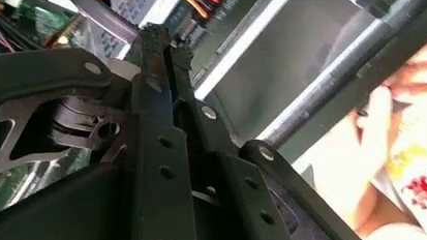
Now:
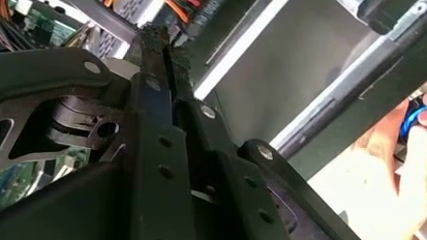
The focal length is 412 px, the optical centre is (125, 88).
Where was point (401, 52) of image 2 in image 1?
[394, 32]
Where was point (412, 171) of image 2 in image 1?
[373, 125]
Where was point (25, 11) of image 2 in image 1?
[15, 4]
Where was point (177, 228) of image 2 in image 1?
on the gripper
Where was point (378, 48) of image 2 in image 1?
[374, 29]
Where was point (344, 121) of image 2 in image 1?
[343, 96]
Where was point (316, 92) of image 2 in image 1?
[311, 69]
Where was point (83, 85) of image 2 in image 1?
on the gripper
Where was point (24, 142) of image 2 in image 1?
on the gripper
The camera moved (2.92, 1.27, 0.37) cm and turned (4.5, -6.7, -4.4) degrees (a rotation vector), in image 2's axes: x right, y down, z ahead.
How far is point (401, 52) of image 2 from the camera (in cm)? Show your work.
Same point in image 1: (394, 32)
Lens distortion: too large to triangulate
Estimated depth ≈ 15.4 cm
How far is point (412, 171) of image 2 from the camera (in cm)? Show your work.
Same point in image 1: (373, 125)
Lens distortion: too large to triangulate
Estimated depth ≈ 35.2 cm
